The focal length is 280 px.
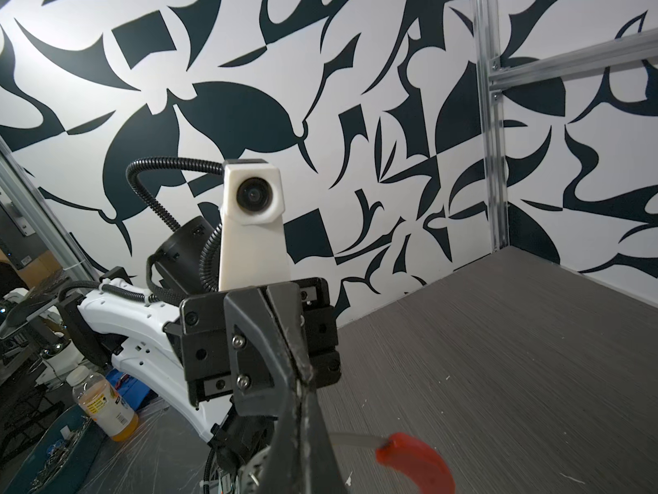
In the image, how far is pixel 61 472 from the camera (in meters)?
0.51

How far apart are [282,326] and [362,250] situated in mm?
648

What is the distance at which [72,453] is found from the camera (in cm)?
53.7

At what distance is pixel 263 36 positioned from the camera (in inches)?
21.44

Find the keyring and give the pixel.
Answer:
(415, 466)

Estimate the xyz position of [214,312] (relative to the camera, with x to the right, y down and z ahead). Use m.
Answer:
(-0.070, 0.037, 0.159)

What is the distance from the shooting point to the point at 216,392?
0.17 meters

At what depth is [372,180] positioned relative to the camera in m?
0.71

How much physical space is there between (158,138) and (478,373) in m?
0.76

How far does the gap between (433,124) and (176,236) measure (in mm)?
677

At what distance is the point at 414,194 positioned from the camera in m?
0.76

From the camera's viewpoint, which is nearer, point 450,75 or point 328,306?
point 328,306

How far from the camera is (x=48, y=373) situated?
3.019ft

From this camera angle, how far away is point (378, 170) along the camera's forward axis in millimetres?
710

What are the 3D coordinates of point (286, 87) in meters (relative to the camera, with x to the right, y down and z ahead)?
(-0.095, -0.319, 0.586)

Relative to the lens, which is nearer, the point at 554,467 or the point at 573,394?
the point at 554,467

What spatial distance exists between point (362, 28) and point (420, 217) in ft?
1.45

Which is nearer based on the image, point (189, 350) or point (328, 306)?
point (189, 350)
